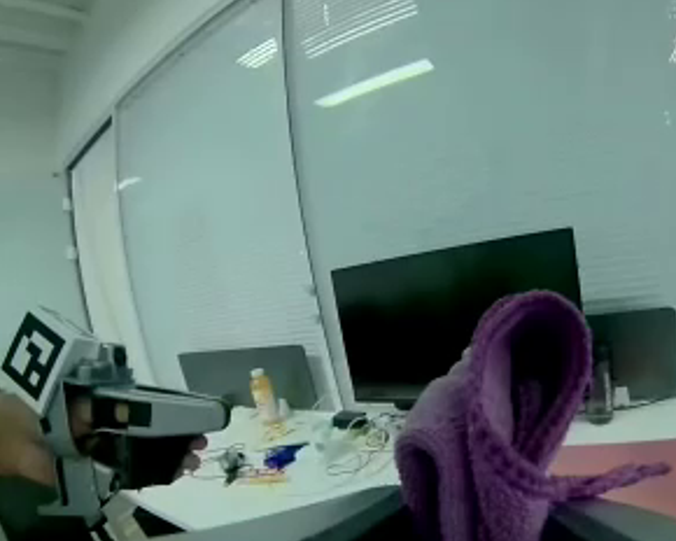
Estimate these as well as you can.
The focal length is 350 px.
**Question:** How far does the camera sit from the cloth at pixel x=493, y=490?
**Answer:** 62 mm

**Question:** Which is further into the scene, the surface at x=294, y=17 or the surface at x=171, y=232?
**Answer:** the surface at x=171, y=232

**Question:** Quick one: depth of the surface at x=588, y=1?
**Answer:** 655 mm

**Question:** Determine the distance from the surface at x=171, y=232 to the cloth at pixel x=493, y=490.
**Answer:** 1797 mm

